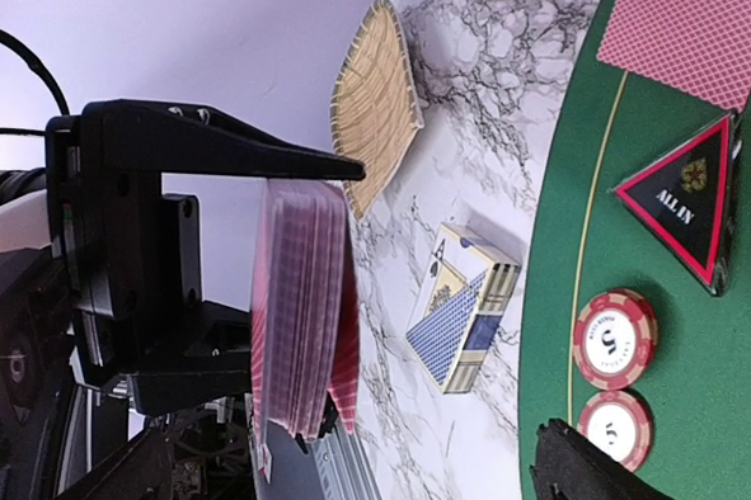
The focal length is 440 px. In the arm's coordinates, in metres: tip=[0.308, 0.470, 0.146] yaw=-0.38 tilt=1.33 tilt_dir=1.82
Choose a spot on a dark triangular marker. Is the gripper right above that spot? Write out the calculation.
Dark triangular marker: at (679, 196)
Spot straight below the gripper: (355, 455)
Gap right in the picture ≈ 0.041 m
Gap up in the picture ≈ 0.076 m
Picture right, in the arm's axes = (cos(yaw), sin(yaw)) = (cos(-0.38), sin(-0.38)) = (0.929, -0.371)
Picture up, in the arm's axes = (-sin(yaw), cos(yaw)) = (0.371, 0.929)
Move = gap right × picture right + gap up × picture up = 0.041 × (0.929, -0.371) + 0.076 × (0.371, 0.929) = (0.066, 0.055) m
Target = tip + move = (0.308, 0.470) + (0.066, 0.055) = (0.374, 0.525) m
Distance to move = √(0.066² + 0.055²) = 0.086 m
Lined up (within 0.02 m)? 0.086 ≥ 0.02, so no
